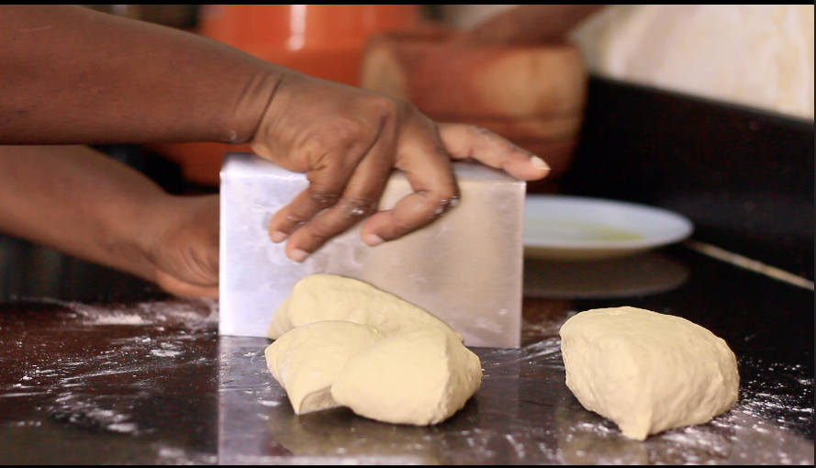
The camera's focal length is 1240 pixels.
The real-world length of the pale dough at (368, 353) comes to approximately 3.9 in.
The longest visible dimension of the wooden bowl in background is 6.6 in.
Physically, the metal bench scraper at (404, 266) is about 6.2 in in length.
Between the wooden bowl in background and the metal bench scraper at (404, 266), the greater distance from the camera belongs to the wooden bowl in background.
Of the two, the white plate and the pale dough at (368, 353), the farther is the white plate.
